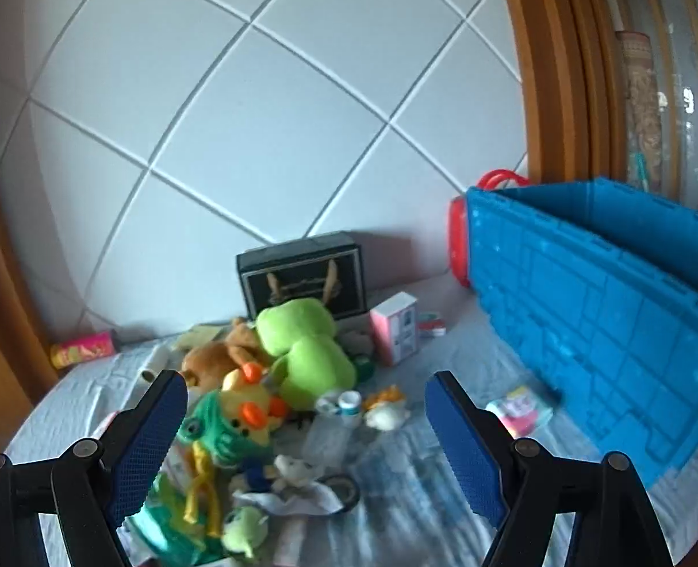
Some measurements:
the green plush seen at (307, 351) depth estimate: 22 inches
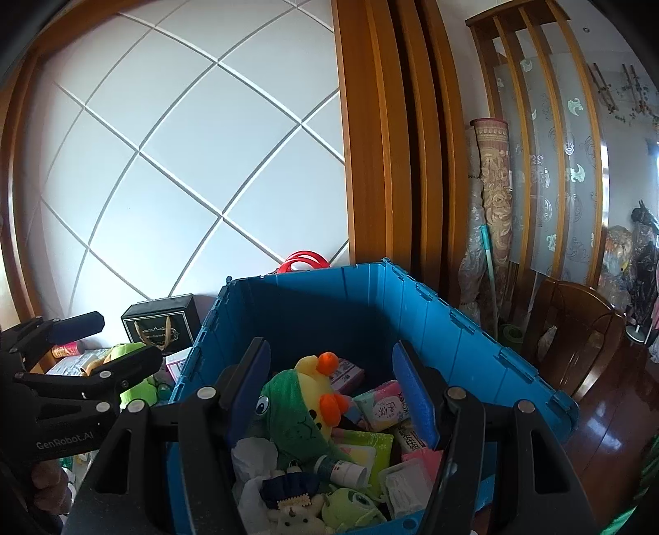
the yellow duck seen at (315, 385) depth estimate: 12 inches
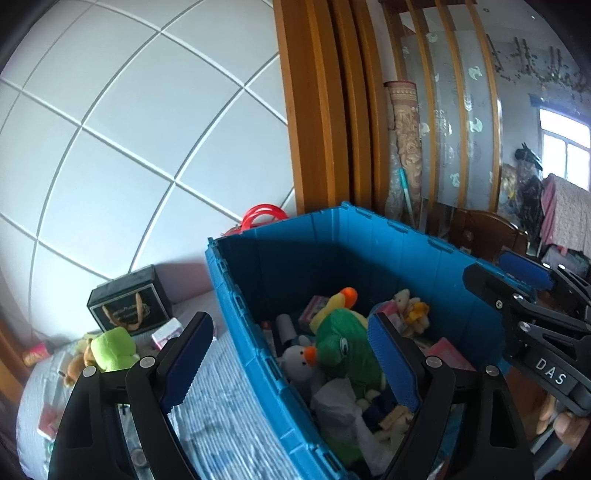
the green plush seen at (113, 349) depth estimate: 16 inches
